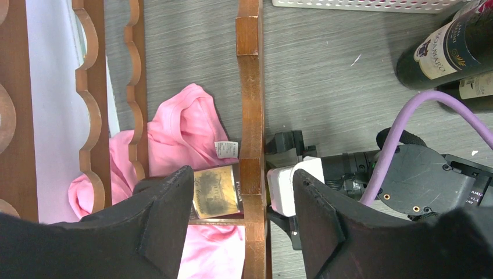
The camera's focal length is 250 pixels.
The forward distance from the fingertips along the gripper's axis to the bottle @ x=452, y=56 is 17.4 centimeters.
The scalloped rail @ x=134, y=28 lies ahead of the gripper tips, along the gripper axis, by 32.4 centimeters.
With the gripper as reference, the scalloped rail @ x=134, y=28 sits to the left.
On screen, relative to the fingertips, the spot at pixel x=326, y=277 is lower.
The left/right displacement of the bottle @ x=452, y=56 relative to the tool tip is 23.8 centimeters to the right.
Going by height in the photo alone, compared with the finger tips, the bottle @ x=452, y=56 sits higher.
